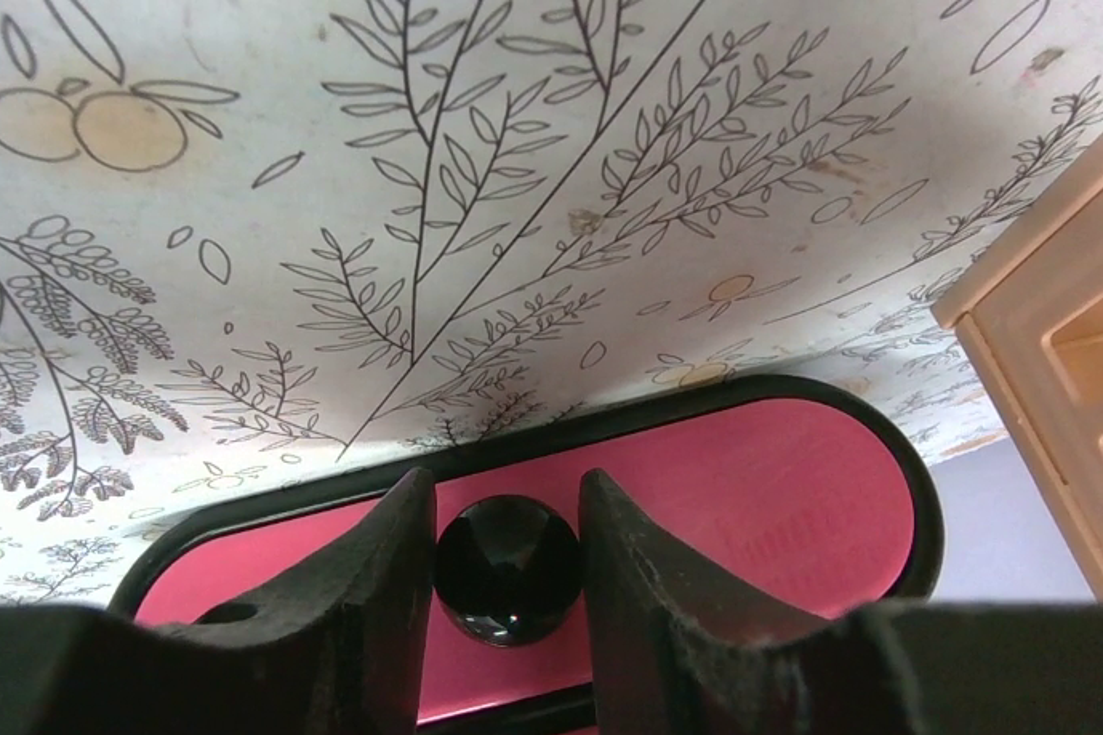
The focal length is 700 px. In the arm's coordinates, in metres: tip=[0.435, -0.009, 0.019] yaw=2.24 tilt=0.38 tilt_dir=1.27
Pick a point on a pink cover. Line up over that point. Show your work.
Pink cover: at (766, 479)
Where the gripper would land: (492, 412)
Error right in the image: about 0.056 m
Error up in the image: about -0.005 m
Image right, in the arm's axes = (cos(yaw), sin(yaw)) = (cos(2.24), sin(2.24)) = (-0.620, 0.784)
Image up, in the arm's axes = (-sin(yaw), cos(yaw)) = (-0.784, -0.620)
Move = error right * image right + error up * image up = 0.056 * (-0.620, 0.784) + (-0.005) * (-0.784, -0.620) = (-0.031, 0.047) m
New position = tip + move = (0.435, -0.009) + (-0.031, 0.047) = (0.404, 0.038) m
Length of the move = sqrt((-0.031)^2 + 0.047^2) = 0.056 m
Lined up to begin with (within 0.02 m)? 0.056 >= 0.02, so no
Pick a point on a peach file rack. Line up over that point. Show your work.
Peach file rack: at (1062, 311)
Where the gripper would land: (492, 412)
Error right in the image: about 0.103 m
Error up in the image: about 0.035 m
Image right, in the arm's axes = (cos(yaw), sin(yaw)) = (cos(2.24), sin(2.24)) = (-0.620, 0.784)
Image up, in the arm's axes = (-sin(yaw), cos(yaw)) = (-0.784, -0.620)
Move = error right * image right + error up * image up = 0.103 * (-0.620, 0.784) + 0.035 * (-0.784, -0.620) = (-0.091, 0.059) m
New position = tip + move = (0.435, -0.009) + (-0.091, 0.059) = (0.344, 0.050) m
Length of the move = sqrt((-0.091)^2 + 0.059^2) = 0.108 m
Lined up to begin with (within 0.02 m)? 0.108 >= 0.02, so no
